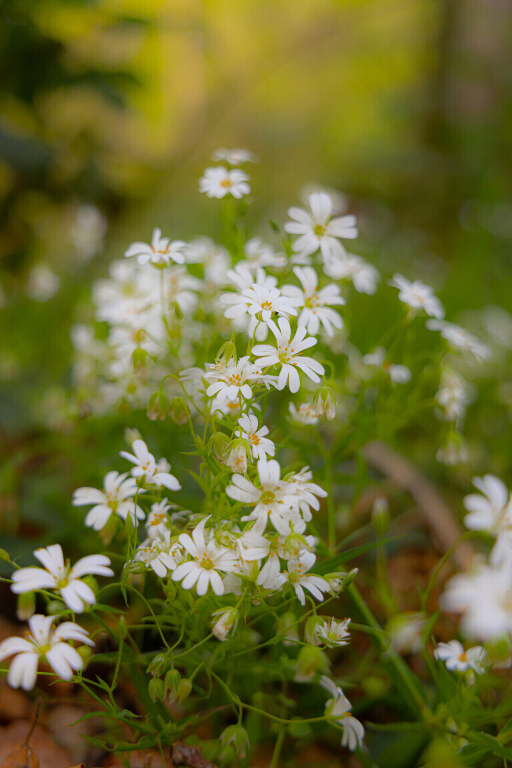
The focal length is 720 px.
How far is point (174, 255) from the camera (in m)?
0.21
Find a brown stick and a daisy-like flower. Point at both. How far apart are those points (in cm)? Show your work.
Brown stick: pixel (421, 497), depth ~ 28.1 cm
Daisy-like flower: pixel (62, 577), depth ~ 17.4 cm
Gap in the image plane ~ 11.2 cm
Depth gap = 28.1 - 17.4 = 10.7 cm
Straight-line distance = sqrt(gap in the image plane**2 + depth gap**2) = sqrt(11.2**2 + 10.7**2) = 15.5 cm
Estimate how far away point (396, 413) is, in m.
0.23
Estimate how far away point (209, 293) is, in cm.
24.4
